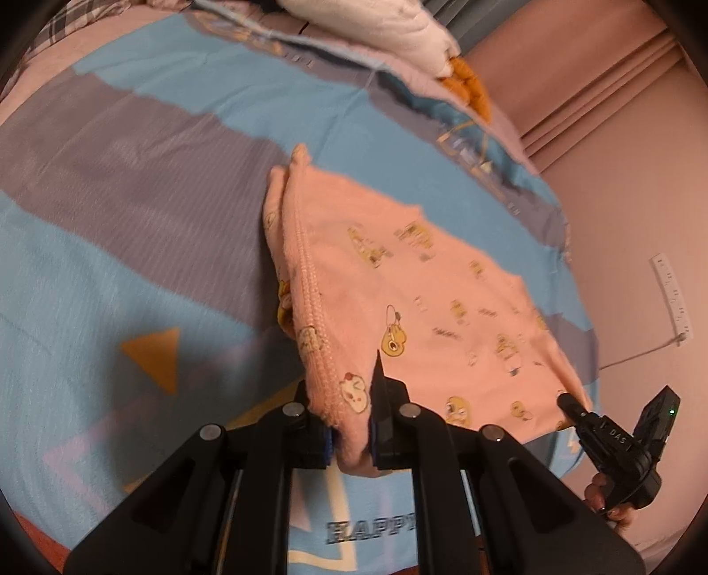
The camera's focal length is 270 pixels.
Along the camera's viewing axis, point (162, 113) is 0.16 m out.
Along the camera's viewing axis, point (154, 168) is 0.14 m out.
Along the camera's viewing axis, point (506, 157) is 0.56 m out.
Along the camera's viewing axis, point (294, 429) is 0.07 m out.
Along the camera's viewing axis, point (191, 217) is 0.15 m out.
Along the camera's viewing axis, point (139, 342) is 0.10 m out.
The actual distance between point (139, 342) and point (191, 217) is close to 0.09 m.
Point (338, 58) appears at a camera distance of 0.40 m.
